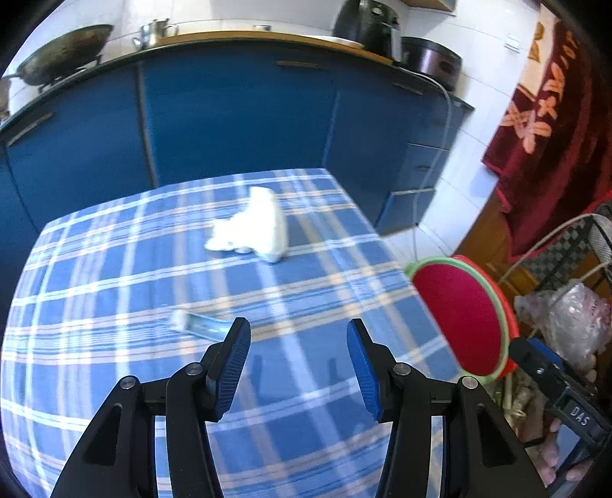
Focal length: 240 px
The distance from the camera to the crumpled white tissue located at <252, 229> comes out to 224 mm.
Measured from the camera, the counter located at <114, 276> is 201 mm away.
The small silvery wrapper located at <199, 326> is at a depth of 185 mm.
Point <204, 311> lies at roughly 196 mm from the camera.
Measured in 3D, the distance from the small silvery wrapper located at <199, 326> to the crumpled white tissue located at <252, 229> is 103 mm.
